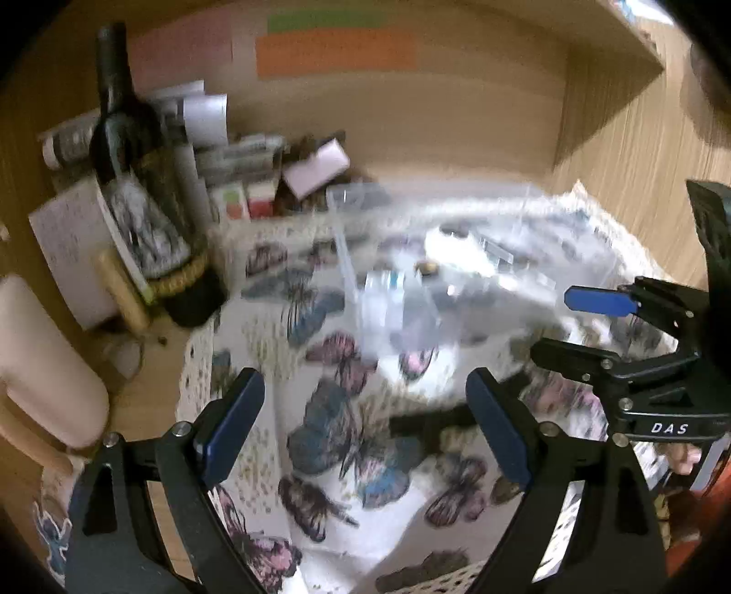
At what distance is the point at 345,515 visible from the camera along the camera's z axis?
0.123 m

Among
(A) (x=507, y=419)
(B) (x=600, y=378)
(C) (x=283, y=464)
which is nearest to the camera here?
(A) (x=507, y=419)

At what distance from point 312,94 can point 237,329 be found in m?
0.294

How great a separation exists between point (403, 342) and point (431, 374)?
0.108 ft

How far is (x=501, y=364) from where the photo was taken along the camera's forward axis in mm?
197

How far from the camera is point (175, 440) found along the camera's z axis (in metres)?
0.060

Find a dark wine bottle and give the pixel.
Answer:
(137, 183)

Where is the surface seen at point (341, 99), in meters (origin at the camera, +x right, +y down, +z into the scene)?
(-0.031, -0.253, 0.298)

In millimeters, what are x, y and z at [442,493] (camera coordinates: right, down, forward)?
(45, 118, 132)

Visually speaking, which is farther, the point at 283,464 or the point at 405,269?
the point at 405,269

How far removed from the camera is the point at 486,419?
8.6cm

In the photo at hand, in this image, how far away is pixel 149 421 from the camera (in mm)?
163

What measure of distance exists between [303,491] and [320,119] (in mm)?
387

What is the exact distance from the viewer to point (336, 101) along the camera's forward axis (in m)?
0.298

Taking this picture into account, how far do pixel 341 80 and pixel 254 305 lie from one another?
0.295 m

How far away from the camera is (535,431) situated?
6.5 centimetres

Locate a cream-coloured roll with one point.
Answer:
[41, 366]

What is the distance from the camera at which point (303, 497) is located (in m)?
0.126

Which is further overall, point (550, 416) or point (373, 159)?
point (373, 159)
